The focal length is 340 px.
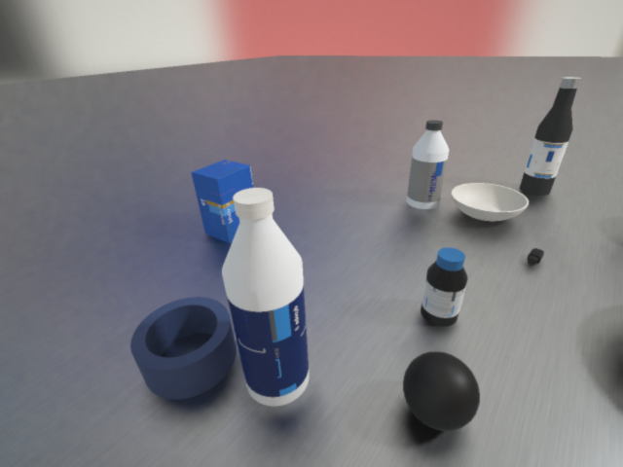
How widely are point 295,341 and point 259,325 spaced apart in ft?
0.147

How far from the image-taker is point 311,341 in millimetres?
408

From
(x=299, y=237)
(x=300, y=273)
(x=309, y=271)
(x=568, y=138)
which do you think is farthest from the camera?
(x=568, y=138)

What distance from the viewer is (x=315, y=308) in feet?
1.497

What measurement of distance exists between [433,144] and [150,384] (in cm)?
59.0

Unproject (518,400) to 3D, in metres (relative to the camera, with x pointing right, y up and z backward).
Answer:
(0.207, -0.167, -0.335)

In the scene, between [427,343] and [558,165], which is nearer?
[427,343]

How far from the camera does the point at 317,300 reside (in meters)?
0.471

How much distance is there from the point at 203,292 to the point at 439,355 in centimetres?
33.4

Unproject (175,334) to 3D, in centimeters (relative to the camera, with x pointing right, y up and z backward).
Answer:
(-16.7, -12.4, -41.3)

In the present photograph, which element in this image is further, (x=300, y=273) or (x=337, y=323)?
(x=337, y=323)

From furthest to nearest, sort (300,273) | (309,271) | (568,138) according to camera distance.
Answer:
(568,138) → (309,271) → (300,273)

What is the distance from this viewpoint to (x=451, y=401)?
0.279 m

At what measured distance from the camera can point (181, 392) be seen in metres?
0.344

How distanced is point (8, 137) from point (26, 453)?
156.5cm

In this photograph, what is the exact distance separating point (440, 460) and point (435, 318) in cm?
16.2

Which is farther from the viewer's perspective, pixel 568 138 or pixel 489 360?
pixel 568 138

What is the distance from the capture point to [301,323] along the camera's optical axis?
0.306 m

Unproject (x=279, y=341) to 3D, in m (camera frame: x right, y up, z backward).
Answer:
(-0.028, -0.095, -0.294)

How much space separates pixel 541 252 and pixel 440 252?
9.64 inches

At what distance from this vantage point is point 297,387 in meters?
0.338

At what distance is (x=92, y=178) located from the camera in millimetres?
925

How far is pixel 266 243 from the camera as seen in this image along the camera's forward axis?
10.24 inches
